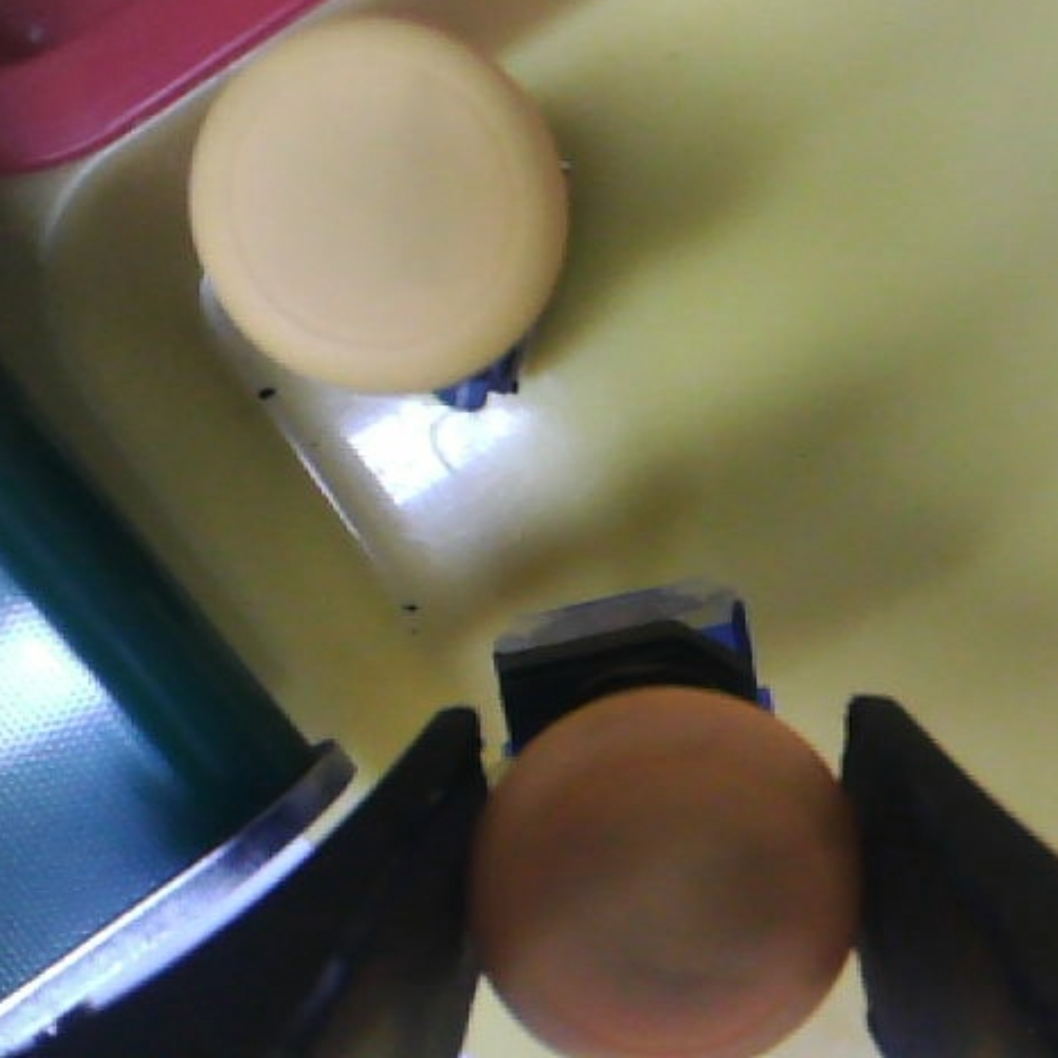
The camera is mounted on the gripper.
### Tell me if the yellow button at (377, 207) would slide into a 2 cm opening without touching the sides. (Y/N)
N

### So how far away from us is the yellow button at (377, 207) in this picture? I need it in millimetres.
Estimated at 118 mm.

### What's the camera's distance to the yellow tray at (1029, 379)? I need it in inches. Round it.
Approximately 8 in.

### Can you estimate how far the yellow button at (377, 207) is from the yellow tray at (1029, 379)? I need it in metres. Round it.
My estimate is 0.13 m.

